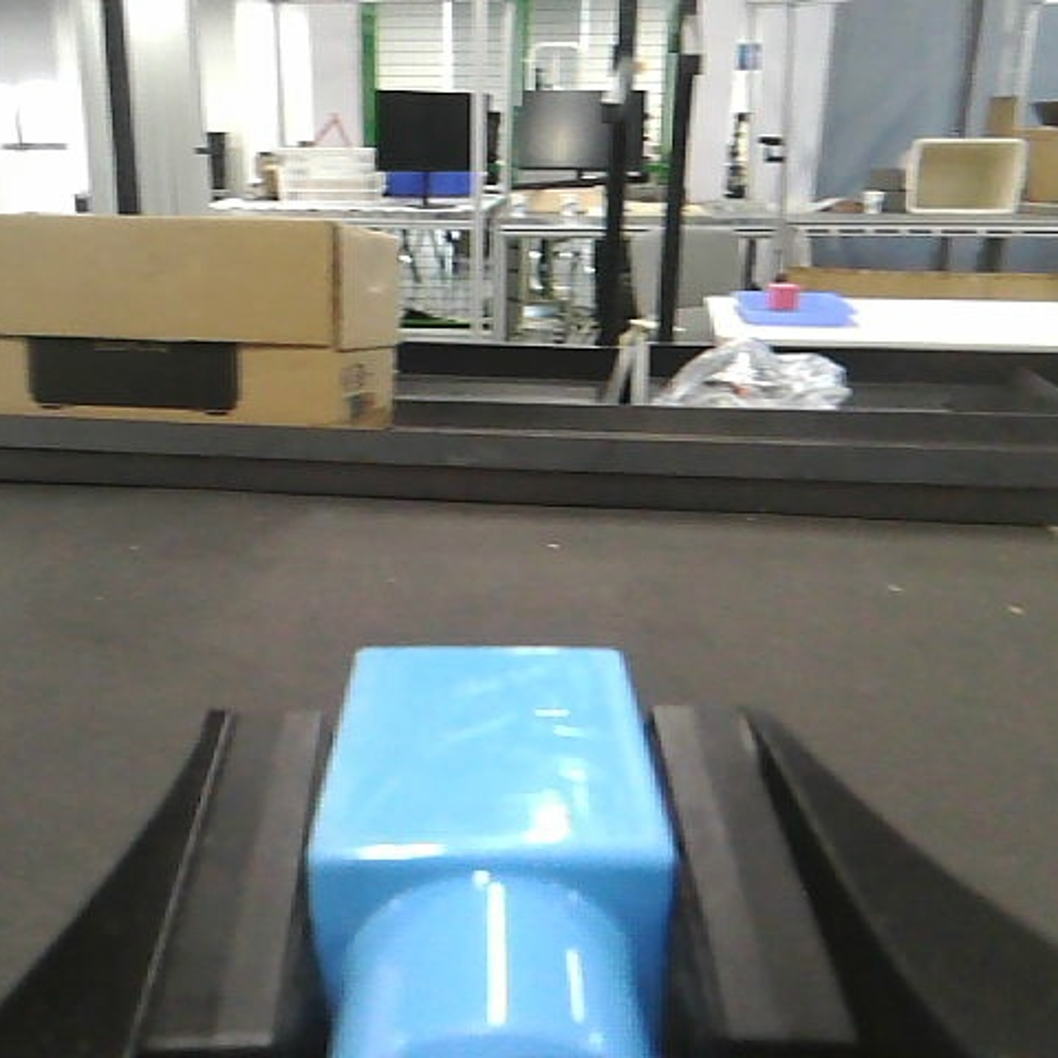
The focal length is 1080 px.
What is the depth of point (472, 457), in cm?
111.5
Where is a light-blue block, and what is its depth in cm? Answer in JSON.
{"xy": [490, 858], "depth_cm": 8.7}
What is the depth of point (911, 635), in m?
0.844
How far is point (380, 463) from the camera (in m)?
1.135
